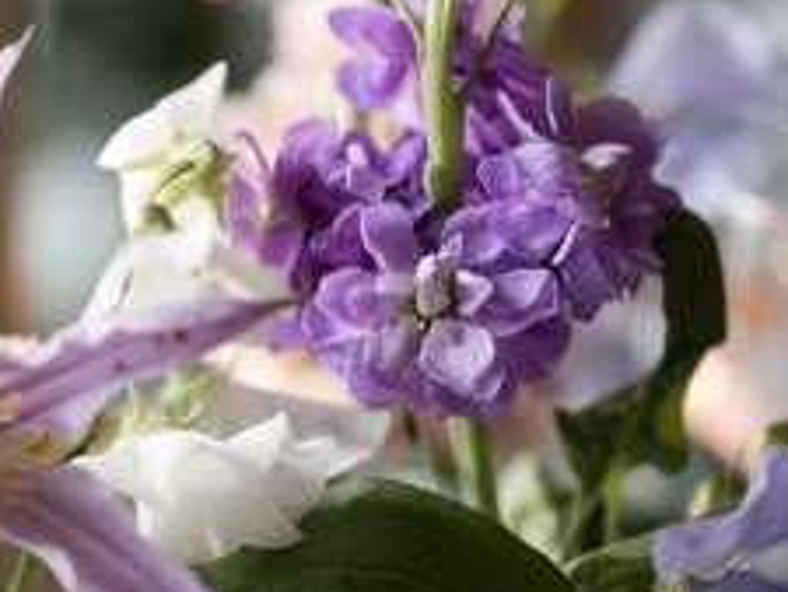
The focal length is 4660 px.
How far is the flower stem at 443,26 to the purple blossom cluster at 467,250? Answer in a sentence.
The straight-line distance between the flower stem at 443,26 and the purple blossom cluster at 467,250 is 1.5 inches.
